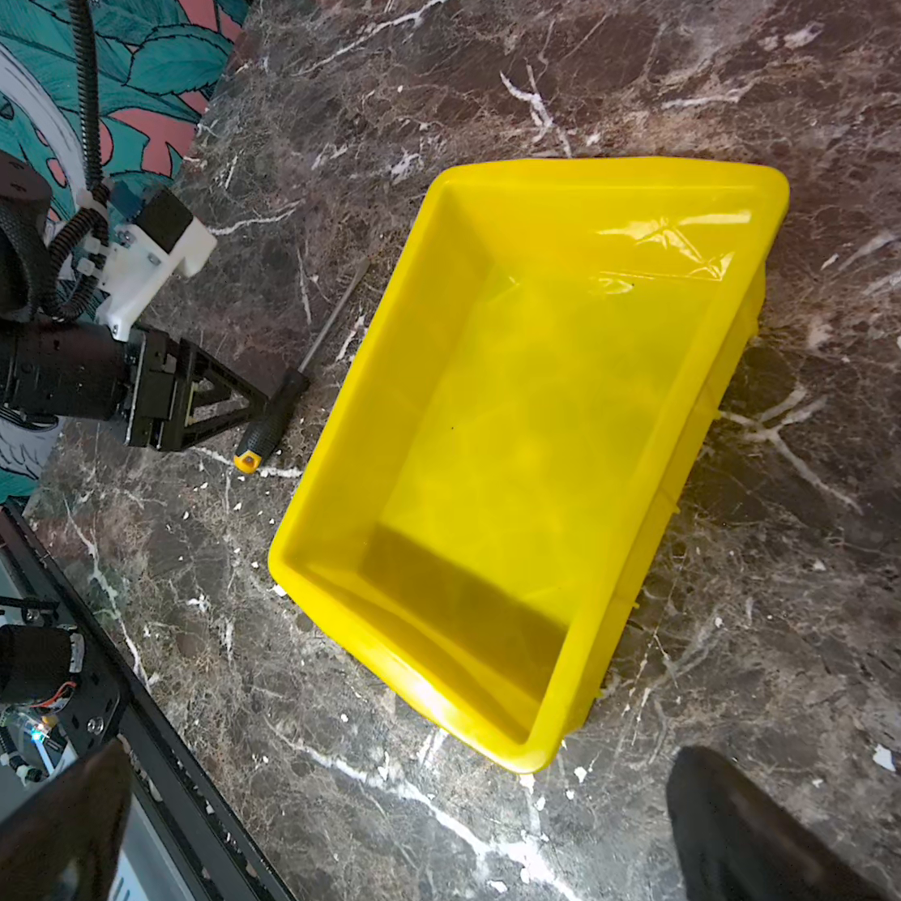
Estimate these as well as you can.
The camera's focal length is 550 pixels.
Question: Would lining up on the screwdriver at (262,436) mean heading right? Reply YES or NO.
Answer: NO

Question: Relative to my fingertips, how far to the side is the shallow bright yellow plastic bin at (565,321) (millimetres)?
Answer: right 106 mm

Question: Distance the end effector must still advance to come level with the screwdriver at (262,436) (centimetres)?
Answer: 33.5 cm

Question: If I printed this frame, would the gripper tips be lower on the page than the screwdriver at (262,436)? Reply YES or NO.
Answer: YES

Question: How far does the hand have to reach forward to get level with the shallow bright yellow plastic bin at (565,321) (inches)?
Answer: 10.3 in

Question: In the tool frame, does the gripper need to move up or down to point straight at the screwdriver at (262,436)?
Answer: down

